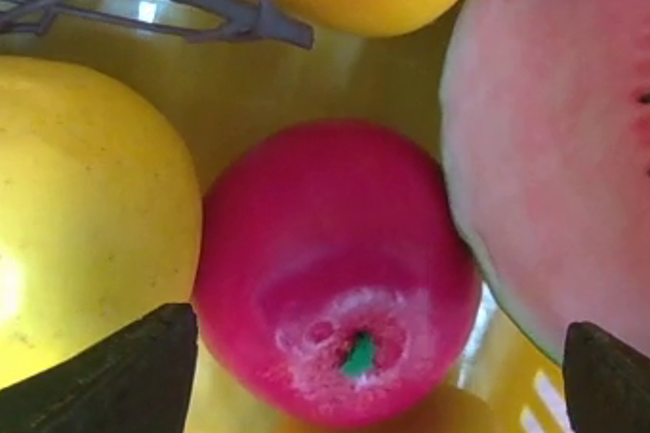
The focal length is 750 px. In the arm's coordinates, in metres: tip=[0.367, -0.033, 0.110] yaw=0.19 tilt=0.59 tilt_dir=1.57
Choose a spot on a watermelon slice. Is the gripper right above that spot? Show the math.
Watermelon slice: pixel (637, 113)
Going straight down, the gripper lands at: (363, 279)
Offset right in the image ≈ 0.054 m
Offset up in the image ≈ 0.042 m
Image right, in the arm's axes = (cos(yaw), sin(yaw)) = (cos(0.19), sin(0.19)) = (0.982, 0.189)
Image up, in the arm's axes = (-sin(yaw), cos(yaw)) = (-0.189, 0.982)
Move = offset right · image right + offset up · image up = 0.054 · (0.982, 0.189) + 0.042 · (-0.189, 0.982) = (0.045, 0.051) m
Goal = tip + move = (0.367, -0.033) + (0.045, 0.051) = (0.412, 0.018) m
Length of the move = √(0.045² + 0.051²) = 0.068 m
Lined up (within 0.02 m)? 0.068 ≥ 0.02, so no
